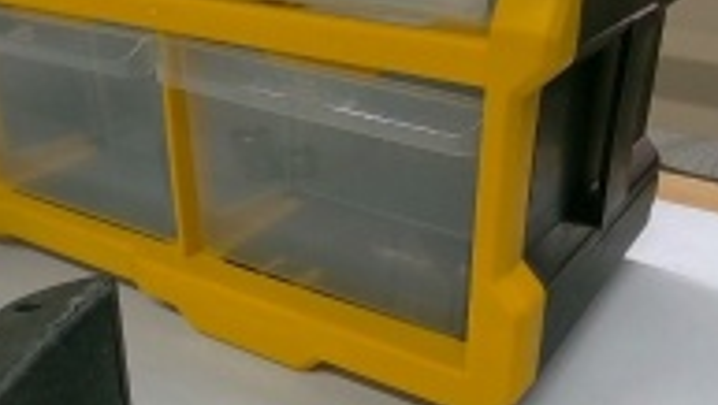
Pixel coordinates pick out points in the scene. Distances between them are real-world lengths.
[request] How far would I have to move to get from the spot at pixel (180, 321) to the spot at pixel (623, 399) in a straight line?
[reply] Around 6.4 inches, point to point.
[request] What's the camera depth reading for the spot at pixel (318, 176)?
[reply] Looks like 10.3 inches.
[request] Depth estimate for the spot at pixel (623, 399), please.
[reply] Around 10.2 inches.
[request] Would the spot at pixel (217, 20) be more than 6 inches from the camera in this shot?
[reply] yes
